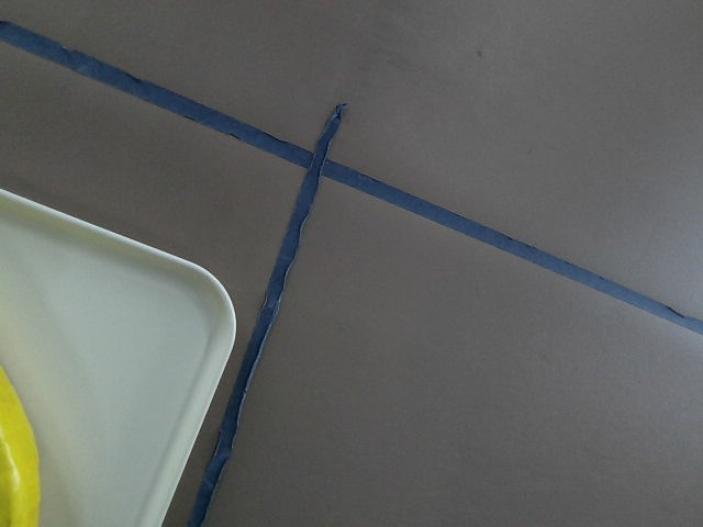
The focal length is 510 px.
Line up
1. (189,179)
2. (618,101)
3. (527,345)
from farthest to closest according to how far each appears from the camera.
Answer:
(618,101) → (527,345) → (189,179)

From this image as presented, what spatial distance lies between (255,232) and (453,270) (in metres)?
0.125

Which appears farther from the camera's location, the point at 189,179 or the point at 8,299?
the point at 189,179

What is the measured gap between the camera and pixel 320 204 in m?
0.290

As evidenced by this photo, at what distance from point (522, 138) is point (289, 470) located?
254 mm

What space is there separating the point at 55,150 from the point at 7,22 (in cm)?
6.3

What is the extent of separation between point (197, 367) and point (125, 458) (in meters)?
0.054

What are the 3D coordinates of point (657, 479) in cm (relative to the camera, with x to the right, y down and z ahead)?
(22.6, 15.7, 37.6)

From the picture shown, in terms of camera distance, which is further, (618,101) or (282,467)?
(618,101)

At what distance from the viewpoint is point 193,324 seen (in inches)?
10.23

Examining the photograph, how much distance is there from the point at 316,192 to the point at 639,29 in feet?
0.944

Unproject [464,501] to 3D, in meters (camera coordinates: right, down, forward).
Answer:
(0.070, 0.146, 0.318)

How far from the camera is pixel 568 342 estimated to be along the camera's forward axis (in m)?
0.350

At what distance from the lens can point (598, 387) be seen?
358mm

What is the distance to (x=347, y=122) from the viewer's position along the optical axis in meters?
0.297

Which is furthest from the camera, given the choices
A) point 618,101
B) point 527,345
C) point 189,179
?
point 618,101

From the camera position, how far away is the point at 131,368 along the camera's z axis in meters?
0.250

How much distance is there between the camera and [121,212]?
9.98 inches

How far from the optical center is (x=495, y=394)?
0.328 metres

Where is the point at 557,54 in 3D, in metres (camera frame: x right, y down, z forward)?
(0.142, -0.147, 0.353)

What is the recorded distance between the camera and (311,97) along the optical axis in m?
0.290

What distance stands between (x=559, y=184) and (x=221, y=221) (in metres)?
0.228

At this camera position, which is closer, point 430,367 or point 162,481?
point 162,481
